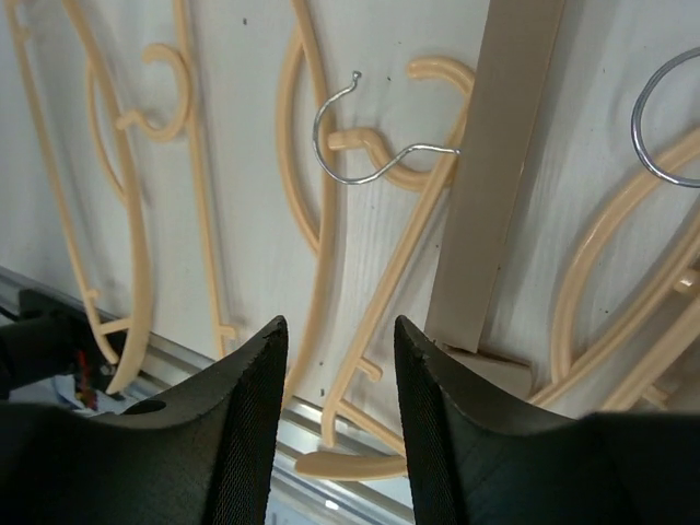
(1) Looking at the image, does the straight brown-grey clamp bar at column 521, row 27 sit to the right of the end effector?
Solution: yes
(2) Tell me the gap between the fingertips and the small metal hook at column 341, row 93. Report lengths in centimetres. Digits only.
Solution: 14.1
(3) How far should the end effector advance along its axis to be level with the straight brown-grey clamp bar (centimetres)? Digits only.
Solution: 10.0
